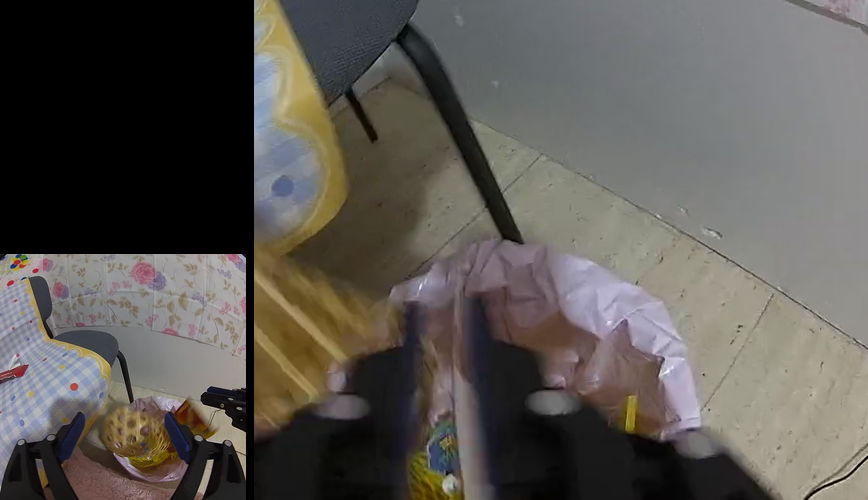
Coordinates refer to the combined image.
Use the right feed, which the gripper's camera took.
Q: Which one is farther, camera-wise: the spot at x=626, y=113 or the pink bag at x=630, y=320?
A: The spot at x=626, y=113
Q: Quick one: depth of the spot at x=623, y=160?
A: 685 mm
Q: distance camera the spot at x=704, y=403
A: 582 mm
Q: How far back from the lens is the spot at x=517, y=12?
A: 591 mm
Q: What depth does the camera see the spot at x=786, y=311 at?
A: 633 mm
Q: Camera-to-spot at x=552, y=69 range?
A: 638 mm
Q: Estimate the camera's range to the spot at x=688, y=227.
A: 695 mm
